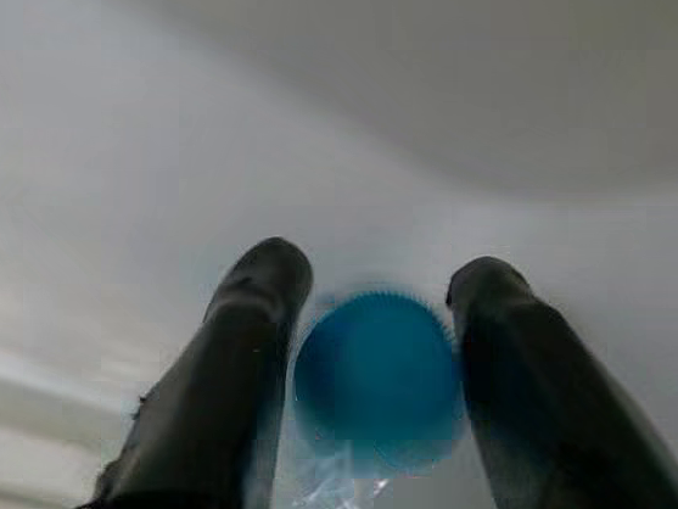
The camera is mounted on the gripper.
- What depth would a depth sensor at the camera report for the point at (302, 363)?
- approx. 3.5 inches
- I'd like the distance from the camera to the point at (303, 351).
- approx. 3.6 inches
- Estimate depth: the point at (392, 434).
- approx. 3.3 inches
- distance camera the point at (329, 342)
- approx. 3.5 inches
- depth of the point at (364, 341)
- approx. 3.4 inches
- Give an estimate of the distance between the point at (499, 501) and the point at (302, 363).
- approx. 1.5 inches
